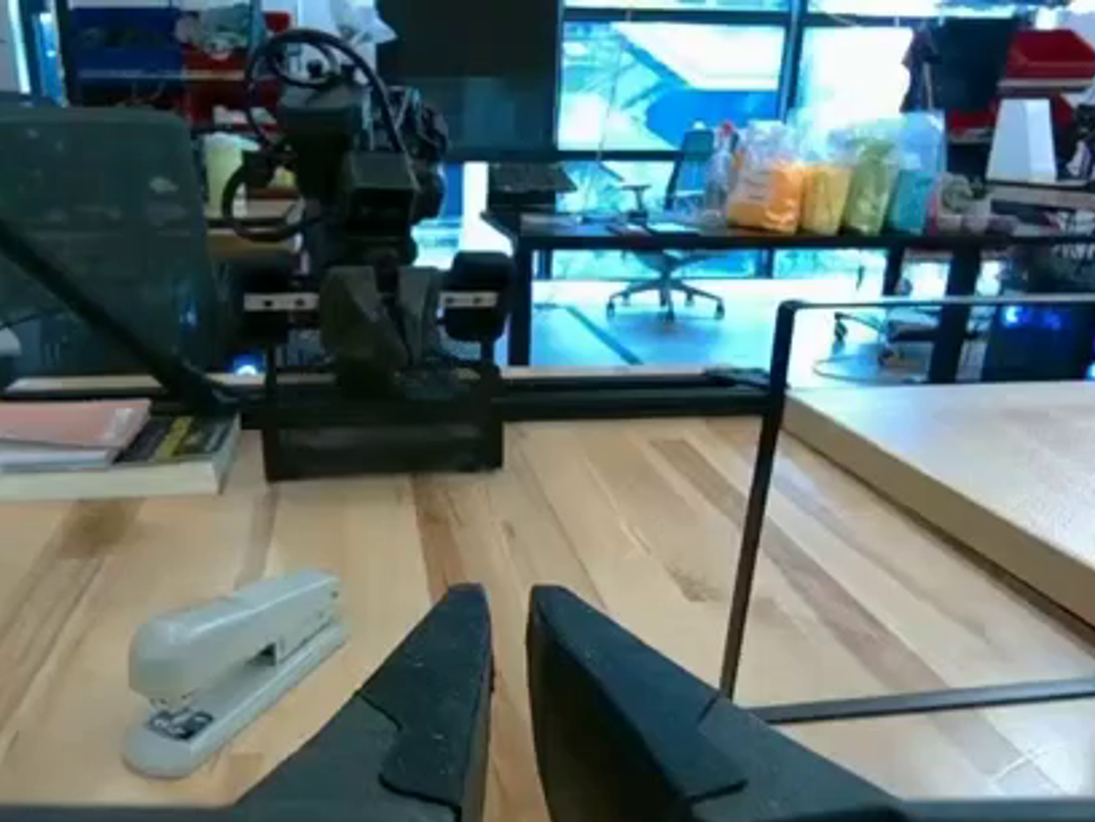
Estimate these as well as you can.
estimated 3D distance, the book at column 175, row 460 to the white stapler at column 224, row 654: 269 mm
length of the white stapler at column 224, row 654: 106 mm
